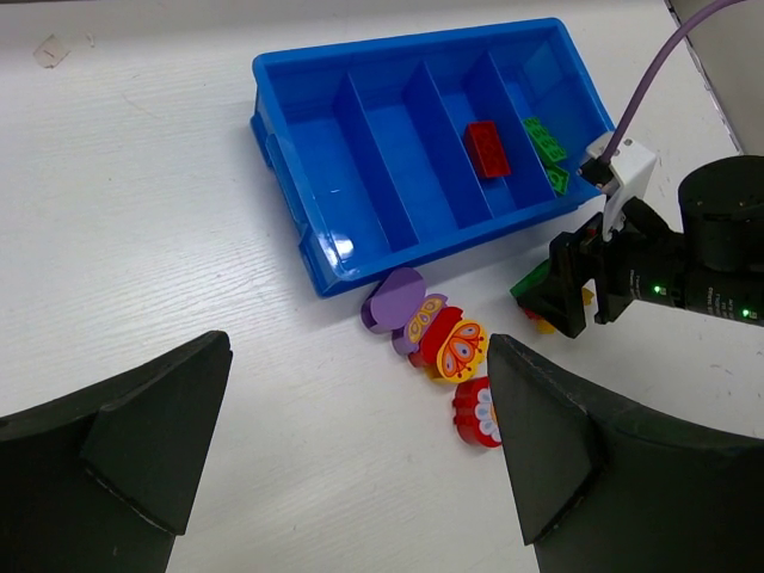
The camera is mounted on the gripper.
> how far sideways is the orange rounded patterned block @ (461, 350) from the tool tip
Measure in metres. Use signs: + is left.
-0.085
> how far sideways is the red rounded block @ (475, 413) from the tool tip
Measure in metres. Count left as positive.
-0.097
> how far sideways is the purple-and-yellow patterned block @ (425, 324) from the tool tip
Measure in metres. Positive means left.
-0.052
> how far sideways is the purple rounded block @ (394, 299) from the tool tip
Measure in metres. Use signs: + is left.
-0.023
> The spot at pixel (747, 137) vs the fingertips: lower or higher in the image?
higher
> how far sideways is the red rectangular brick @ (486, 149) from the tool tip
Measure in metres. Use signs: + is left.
-0.126
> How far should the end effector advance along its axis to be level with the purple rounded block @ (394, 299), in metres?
0.180
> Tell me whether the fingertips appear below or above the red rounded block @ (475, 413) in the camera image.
above
